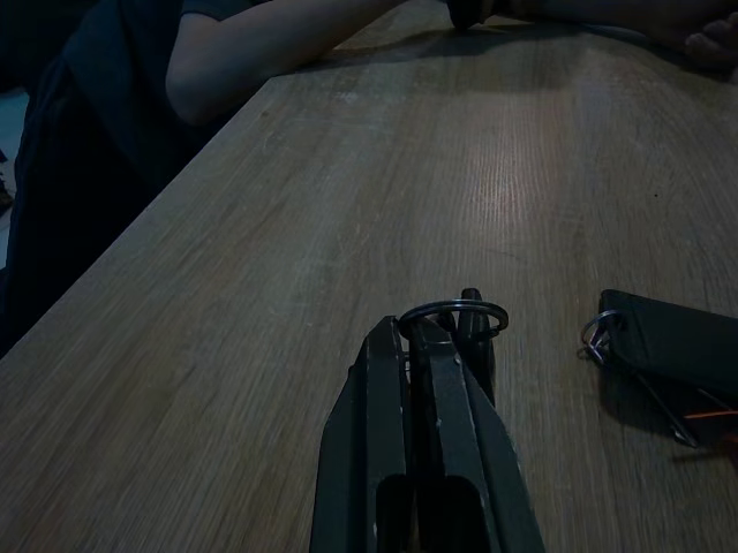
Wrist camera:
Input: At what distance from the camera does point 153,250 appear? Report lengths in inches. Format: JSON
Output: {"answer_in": 9.8}
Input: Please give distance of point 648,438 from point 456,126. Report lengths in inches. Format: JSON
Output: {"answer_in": 9.8}
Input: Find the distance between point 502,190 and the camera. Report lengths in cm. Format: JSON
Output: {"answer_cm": 27.7}
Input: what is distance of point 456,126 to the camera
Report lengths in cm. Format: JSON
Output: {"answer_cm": 34.2}
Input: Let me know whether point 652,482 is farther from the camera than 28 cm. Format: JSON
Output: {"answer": false}
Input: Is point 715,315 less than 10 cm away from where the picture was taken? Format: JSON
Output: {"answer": false}
